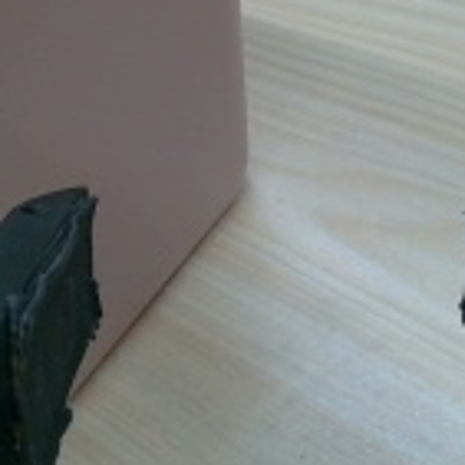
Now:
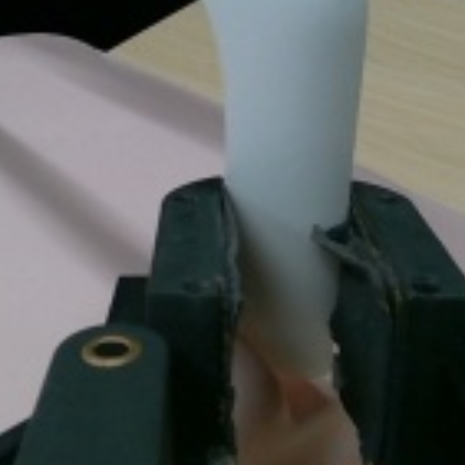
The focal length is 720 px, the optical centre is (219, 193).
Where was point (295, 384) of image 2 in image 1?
moved
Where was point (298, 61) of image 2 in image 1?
out of view
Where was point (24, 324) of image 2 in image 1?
out of view
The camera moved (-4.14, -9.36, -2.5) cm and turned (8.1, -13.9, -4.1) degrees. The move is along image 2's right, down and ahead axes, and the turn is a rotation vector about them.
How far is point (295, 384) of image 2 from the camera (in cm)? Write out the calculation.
Match in image 1: it moved, so can't triangulate
Estimated depth ~ 9.8 cm
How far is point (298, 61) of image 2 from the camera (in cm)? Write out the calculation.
Match in image 1: out of view, so can't triangulate
Estimated depth ~ 8.3 cm
